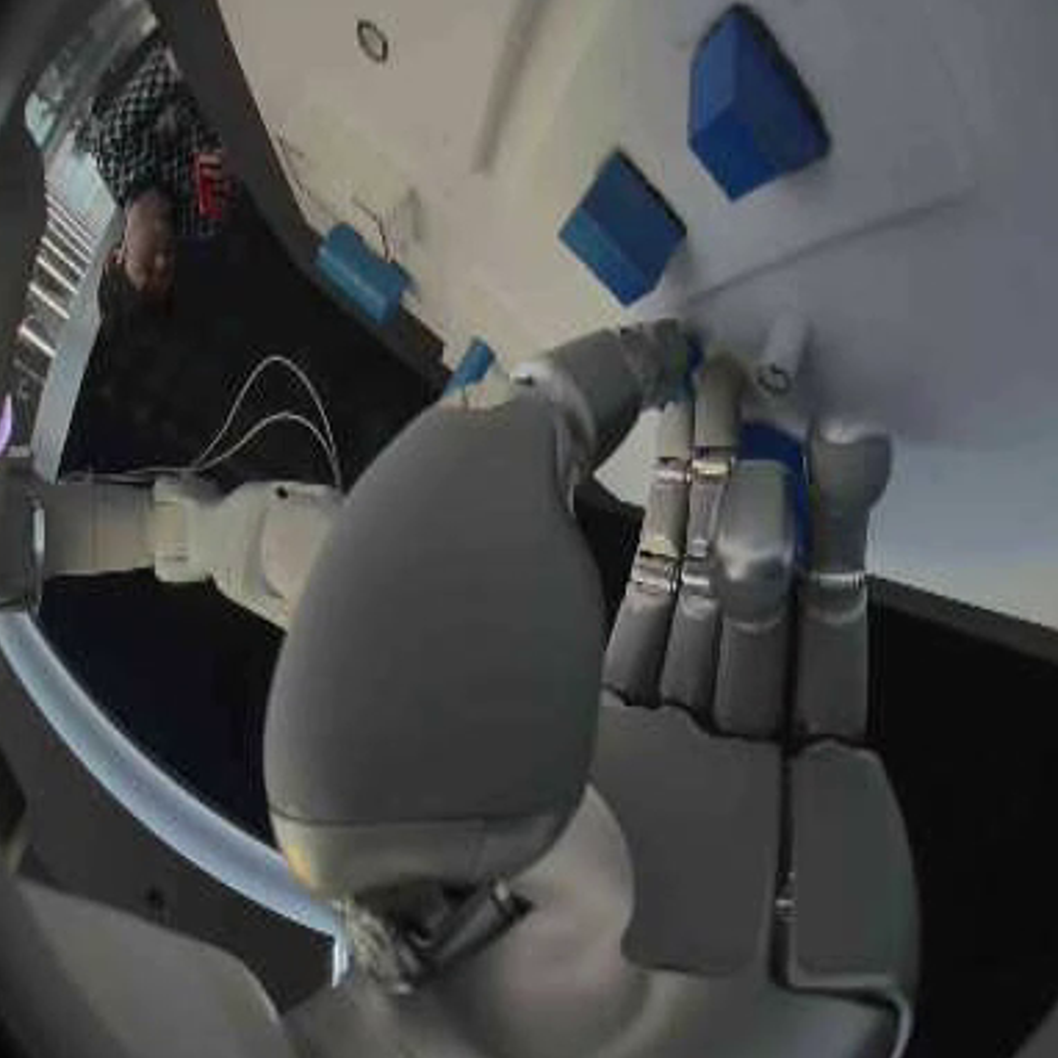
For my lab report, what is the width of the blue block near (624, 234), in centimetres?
Around 1.9 cm, I'd say.
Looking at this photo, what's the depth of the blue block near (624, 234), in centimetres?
It's 6.8 cm away.
